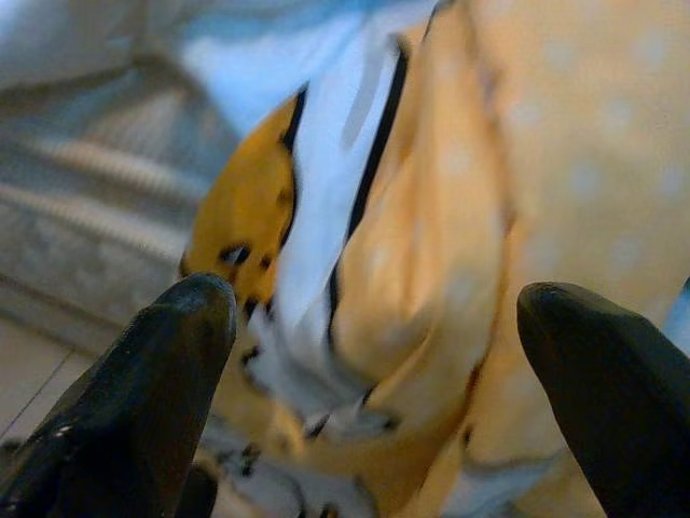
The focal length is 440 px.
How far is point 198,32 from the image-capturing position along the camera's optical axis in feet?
0.81

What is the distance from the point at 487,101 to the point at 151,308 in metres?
0.12

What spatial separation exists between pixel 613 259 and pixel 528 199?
31mm

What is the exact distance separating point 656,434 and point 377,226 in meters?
0.11

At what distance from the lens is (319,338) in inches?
6.52

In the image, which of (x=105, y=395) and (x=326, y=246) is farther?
(x=326, y=246)

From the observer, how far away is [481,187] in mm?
133

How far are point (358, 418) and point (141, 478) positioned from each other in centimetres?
11.3

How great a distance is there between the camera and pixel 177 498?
7.5cm

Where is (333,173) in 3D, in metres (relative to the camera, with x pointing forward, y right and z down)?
(0.193, -0.002, -0.035)

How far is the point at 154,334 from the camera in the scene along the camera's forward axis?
0.232 ft

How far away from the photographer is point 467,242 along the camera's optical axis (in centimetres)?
13.0

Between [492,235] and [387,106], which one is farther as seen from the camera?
[387,106]

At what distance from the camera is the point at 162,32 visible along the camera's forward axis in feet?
0.81

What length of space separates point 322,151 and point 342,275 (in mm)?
66

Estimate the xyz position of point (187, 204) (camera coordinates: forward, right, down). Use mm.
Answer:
(271, -94, -30)

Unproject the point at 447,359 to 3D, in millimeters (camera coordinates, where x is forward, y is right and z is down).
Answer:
(127, 33, 32)

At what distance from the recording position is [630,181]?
0.408 feet

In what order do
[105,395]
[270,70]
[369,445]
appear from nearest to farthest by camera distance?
[105,395]
[369,445]
[270,70]

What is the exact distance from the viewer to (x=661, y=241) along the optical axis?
12.8 cm

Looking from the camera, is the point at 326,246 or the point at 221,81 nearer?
the point at 326,246

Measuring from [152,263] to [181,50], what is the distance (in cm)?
14.2

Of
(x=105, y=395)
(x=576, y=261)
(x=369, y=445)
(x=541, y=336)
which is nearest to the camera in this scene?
(x=105, y=395)
